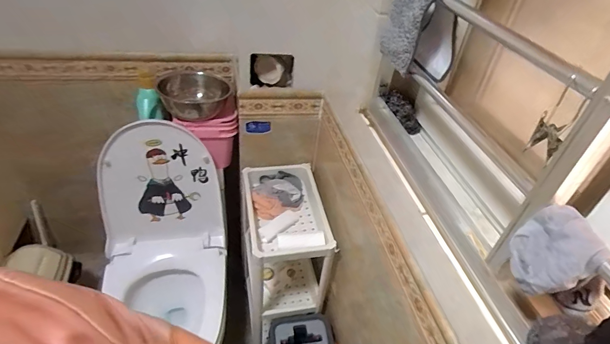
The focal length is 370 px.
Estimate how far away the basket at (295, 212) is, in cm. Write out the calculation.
Opposite edges: (281, 165), (295, 259)
True span ≈ 28.8 cm
Span in the image = √((295 - 281)² + (259 - 165)²) = 95 px
Distance from the camera = focal length · true span / span in the image = 370 · 28.8 / 95 = 112.2 cm
